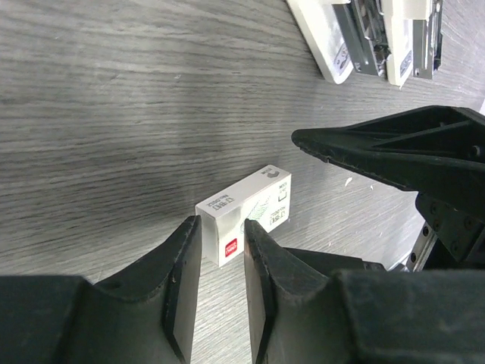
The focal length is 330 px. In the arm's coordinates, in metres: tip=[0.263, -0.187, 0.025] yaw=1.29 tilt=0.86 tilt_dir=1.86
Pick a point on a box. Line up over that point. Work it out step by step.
Box: at (254, 200)
Where the gripper would land: (219, 223)
Gap right in the picture ≈ 0.021 m
Gap up in the picture ≈ 0.004 m
Picture right, in the arm's axes = (cos(yaw), sin(yaw)) = (cos(1.29), sin(1.29)) = (0.277, 0.961)
Picture up, in the arm's axes = (-sin(yaw), cos(yaw)) = (-0.961, 0.277)
Move = gap right × picture right + gap up × picture up = 0.021 × (0.277, 0.961) + 0.004 × (-0.961, 0.277) = (0.002, 0.021) m
Goal = tip + move = (0.263, -0.187) + (0.002, 0.021) = (0.265, -0.166) m
Length of the move = √(0.002² + 0.021²) = 0.021 m
Lined up before moving (within 0.02 m)? 0.021 ≥ 0.02, so no
